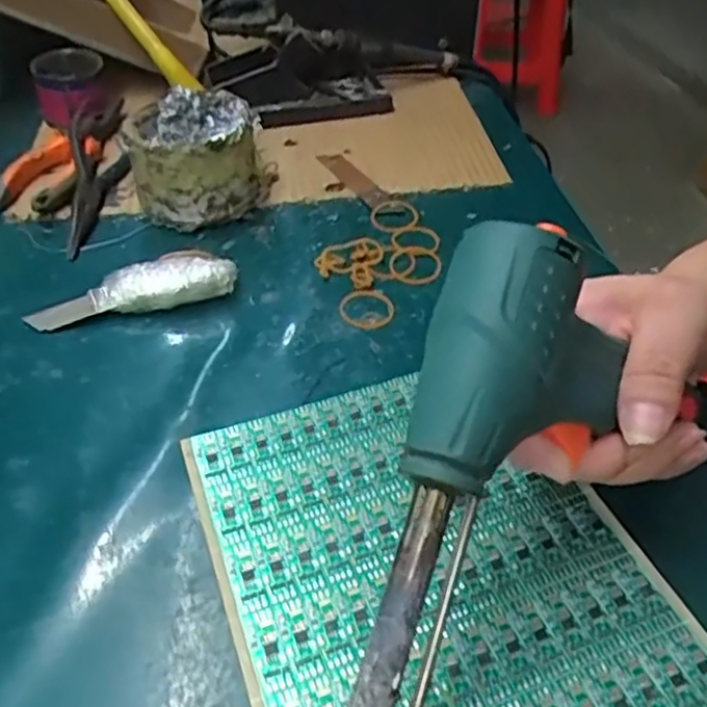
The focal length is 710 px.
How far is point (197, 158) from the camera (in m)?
0.445
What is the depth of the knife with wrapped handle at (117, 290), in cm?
40.7
